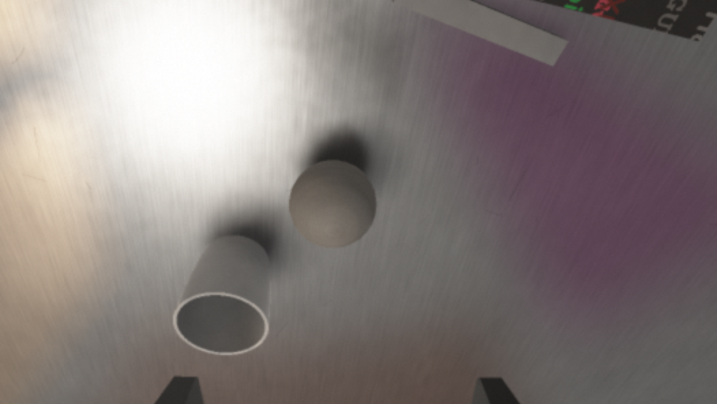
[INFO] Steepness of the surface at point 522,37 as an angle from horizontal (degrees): 0 deg
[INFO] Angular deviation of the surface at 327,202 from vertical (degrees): 52 deg
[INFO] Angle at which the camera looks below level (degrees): 56 deg
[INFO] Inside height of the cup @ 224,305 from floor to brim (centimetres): 4.7 centimeters
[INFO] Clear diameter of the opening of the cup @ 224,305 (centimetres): 4.5 centimeters
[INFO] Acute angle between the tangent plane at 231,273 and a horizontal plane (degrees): 86 deg
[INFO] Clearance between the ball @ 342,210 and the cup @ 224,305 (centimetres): 3.5 centimeters
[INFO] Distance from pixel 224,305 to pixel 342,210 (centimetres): 11.0 centimeters
